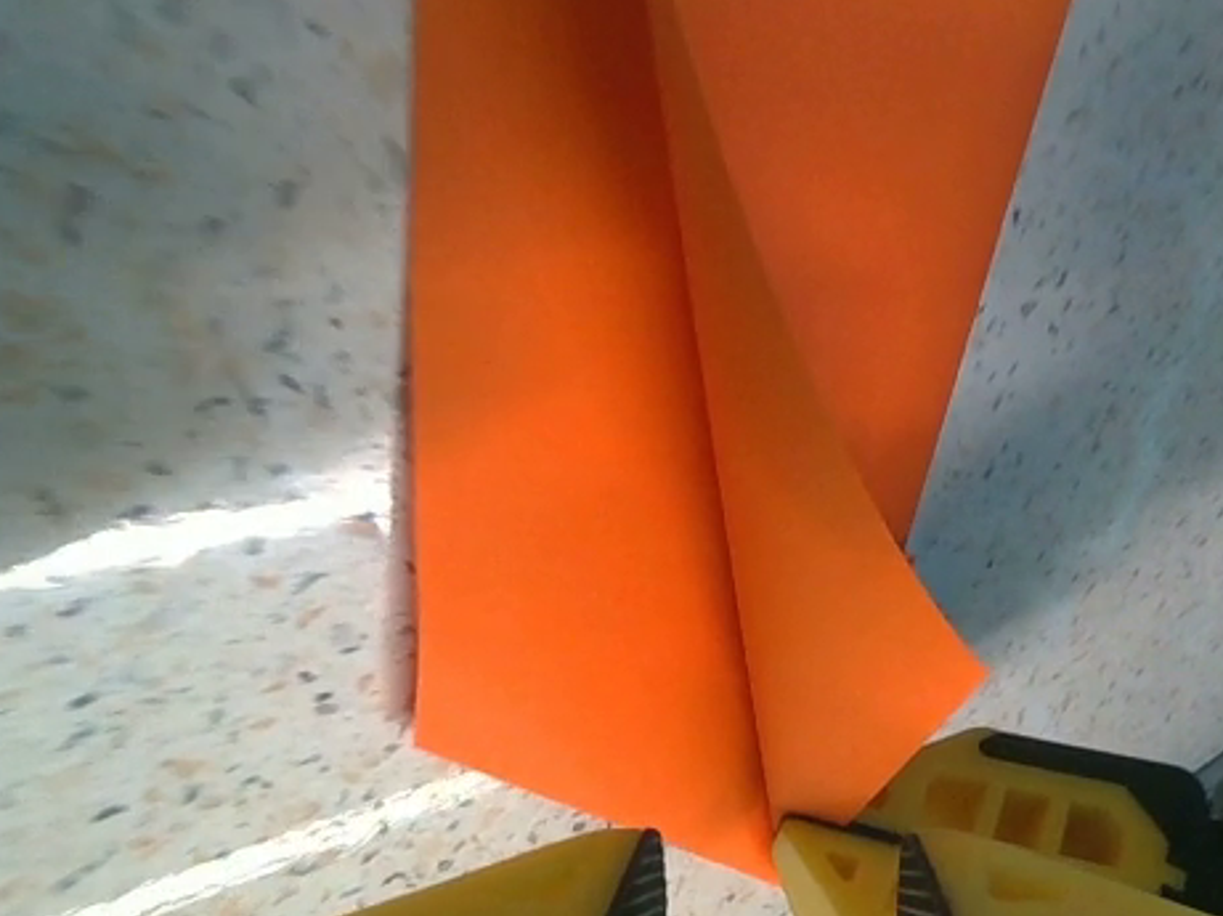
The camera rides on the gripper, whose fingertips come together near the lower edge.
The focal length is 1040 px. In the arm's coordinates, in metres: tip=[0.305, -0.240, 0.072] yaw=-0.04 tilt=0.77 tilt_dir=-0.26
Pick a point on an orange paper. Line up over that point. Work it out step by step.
Orange paper: pixel (728, 96)
Going straight down, the gripper lands at: (459, 576)
Gap right in the picture ≈ 0.045 m
Gap up in the picture ≈ 0.049 m
Picture right, in the arm's axes = (cos(yaw), sin(yaw)) = (cos(-0.04), sin(-0.04)) = (0.999, -0.040)
Picture up, in the arm's axes = (-sin(yaw), cos(yaw)) = (0.040, 0.999)
Move = gap right · picture right + gap up · picture up = 0.045 · (0.999, -0.040) + 0.049 · (0.040, 0.999) = (0.047, 0.047) m
New position = tip + move = (0.305, -0.240) + (0.047, 0.047) = (0.352, -0.193) m
Distance to move = √(0.047² + 0.047²) = 0.066 m
Lined up to begin with (within 0.02 m)? 0.066 ≥ 0.02, so no
